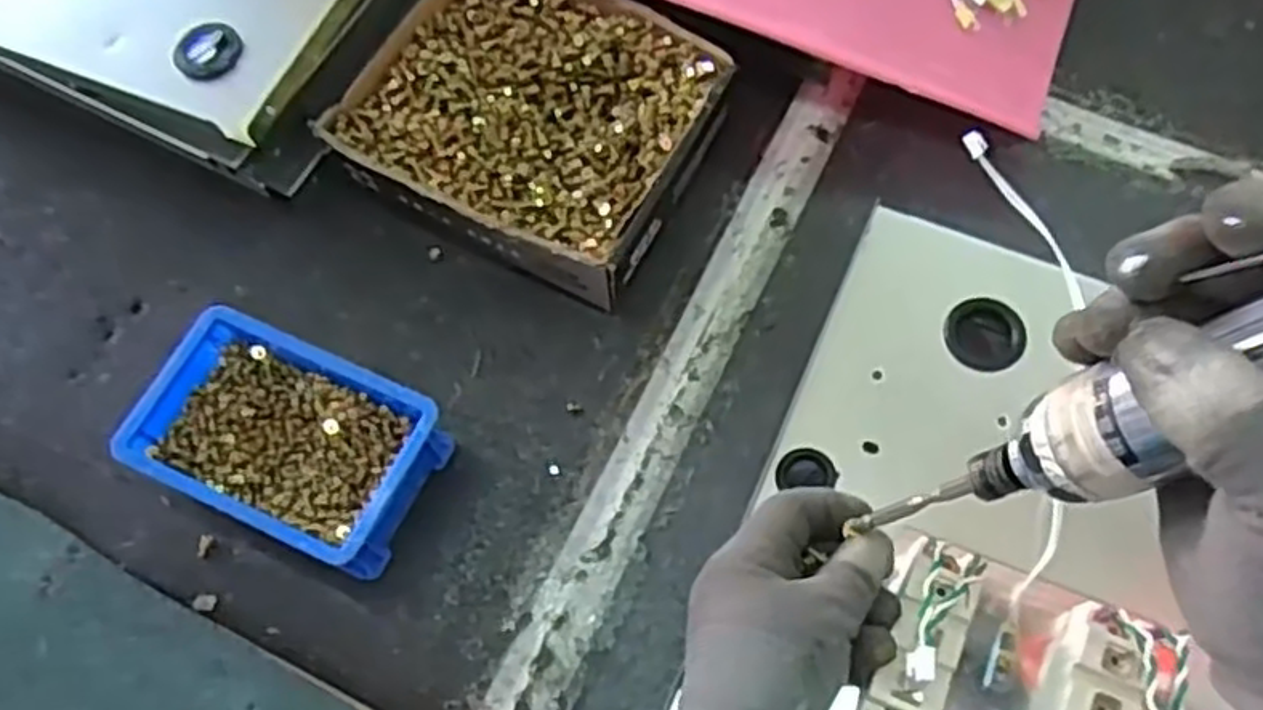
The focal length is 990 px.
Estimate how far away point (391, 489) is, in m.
0.518
